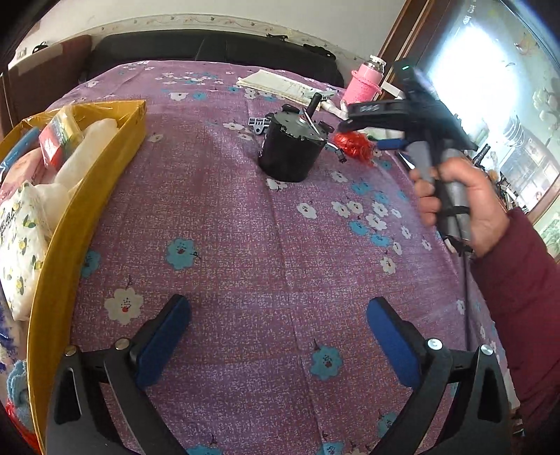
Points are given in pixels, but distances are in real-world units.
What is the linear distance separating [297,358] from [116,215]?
160 millimetres

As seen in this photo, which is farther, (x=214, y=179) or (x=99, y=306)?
(x=214, y=179)

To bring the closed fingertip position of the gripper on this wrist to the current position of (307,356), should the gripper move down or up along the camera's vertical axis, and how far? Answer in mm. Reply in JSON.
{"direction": "down", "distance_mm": 39}

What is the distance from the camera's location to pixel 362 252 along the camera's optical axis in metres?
0.183

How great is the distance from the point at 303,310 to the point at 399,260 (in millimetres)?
126

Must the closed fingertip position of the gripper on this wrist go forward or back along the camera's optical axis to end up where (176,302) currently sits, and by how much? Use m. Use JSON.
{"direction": "back", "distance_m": 0.035}

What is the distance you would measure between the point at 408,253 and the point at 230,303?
19.2 cm

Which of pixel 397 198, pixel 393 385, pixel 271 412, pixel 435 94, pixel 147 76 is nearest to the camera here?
pixel 271 412

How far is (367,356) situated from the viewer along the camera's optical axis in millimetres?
125

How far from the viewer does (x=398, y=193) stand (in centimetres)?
28.4

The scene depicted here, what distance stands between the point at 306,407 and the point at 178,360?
0.253ft

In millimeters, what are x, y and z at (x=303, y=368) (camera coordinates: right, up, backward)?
(15, -79, -110)

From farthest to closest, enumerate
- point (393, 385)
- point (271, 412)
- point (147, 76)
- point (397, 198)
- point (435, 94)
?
point (147, 76), point (397, 198), point (435, 94), point (393, 385), point (271, 412)

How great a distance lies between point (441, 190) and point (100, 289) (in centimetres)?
28.8

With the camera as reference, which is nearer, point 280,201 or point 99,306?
point 99,306

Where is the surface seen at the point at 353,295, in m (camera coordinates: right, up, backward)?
(0.057, -0.045, -0.152)

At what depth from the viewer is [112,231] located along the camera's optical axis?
0.392 feet

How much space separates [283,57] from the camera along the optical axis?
1.083 meters

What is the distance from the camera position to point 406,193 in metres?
0.297

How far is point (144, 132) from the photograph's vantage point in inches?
6.92

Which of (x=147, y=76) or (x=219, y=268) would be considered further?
(x=147, y=76)

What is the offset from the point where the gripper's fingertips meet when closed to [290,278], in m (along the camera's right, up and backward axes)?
(0.008, 0.006, -0.015)

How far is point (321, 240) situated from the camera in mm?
176

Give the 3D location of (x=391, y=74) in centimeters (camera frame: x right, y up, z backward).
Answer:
(79.4, 113.6, -104.9)

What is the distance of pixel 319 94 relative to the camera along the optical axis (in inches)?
6.54

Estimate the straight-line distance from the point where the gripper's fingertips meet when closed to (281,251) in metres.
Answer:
0.035

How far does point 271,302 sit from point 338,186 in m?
0.159
